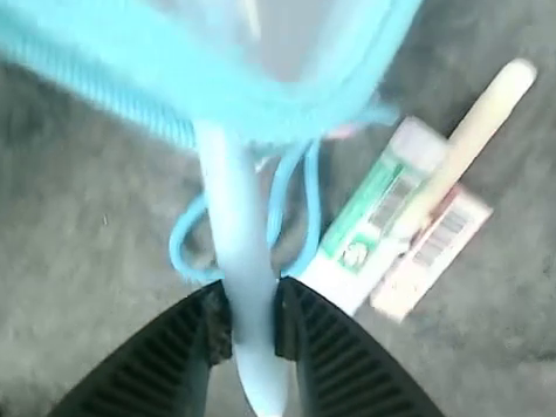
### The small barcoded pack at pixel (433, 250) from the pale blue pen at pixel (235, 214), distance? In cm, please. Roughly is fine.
11 cm.

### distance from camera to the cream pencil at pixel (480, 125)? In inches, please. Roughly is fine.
7 in.

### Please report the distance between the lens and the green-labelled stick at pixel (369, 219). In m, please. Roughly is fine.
0.20 m.

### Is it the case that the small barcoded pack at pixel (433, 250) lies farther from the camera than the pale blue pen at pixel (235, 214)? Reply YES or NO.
YES.

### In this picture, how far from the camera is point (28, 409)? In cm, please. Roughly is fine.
27 cm.

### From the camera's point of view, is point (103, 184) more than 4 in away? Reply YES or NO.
YES.

